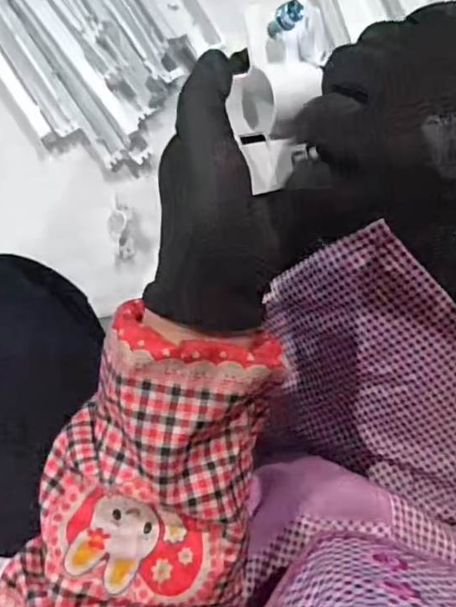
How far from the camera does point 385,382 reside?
14.90 inches

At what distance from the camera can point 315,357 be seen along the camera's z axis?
39.9 centimetres

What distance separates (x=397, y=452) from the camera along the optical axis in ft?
1.272

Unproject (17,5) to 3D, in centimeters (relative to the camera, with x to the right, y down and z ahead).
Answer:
(-29.4, -41.5, 75.5)

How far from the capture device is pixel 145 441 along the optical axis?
0.813 ft

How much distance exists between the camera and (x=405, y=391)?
0.375 meters

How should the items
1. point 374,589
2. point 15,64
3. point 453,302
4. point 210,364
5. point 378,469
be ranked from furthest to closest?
point 15,64 > point 378,469 > point 453,302 > point 210,364 > point 374,589

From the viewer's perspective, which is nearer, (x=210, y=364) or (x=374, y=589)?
(x=374, y=589)

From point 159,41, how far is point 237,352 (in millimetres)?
642

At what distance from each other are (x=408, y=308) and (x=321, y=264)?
6.1 cm

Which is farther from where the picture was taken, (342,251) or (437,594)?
(342,251)

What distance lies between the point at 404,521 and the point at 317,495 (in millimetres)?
56

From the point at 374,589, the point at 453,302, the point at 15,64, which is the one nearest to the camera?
the point at 374,589

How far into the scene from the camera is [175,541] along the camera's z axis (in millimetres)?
269

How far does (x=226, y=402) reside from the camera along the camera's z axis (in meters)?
0.253

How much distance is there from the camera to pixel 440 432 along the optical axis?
0.377 metres

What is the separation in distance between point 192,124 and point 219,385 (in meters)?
0.123

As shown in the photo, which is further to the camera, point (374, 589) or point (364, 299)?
point (364, 299)

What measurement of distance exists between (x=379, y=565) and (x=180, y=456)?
0.096m

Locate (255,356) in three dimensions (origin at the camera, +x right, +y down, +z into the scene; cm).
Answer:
(1.3, 2.5, 26.0)

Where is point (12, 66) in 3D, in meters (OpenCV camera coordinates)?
(-0.301, -0.332, 0.757)

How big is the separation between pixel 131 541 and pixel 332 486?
0.157 meters

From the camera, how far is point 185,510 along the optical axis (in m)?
0.255
